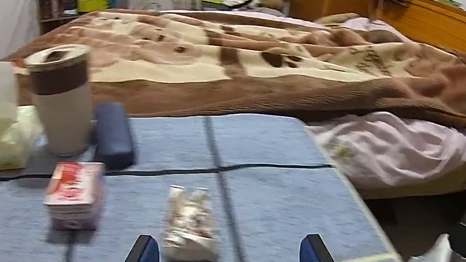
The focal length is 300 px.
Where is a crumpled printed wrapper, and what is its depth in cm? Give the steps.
Location: (189, 225)
Endpoints: (165, 224), (213, 224)
Span in pixels = 213 - 165 = 48 px
True span ≈ 4.3 cm
Depth = focal length * true span / span in pixels = 300 * 4.3 / 48 = 26.9 cm
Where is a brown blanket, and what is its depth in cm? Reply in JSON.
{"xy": [284, 62], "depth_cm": 90.6}
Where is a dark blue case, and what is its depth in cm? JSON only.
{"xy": [114, 134], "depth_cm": 37.5}
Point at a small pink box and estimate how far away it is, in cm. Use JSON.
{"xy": [75, 194], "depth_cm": 26.4}
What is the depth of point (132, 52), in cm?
88.1
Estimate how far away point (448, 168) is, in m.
0.65
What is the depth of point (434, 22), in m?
1.31
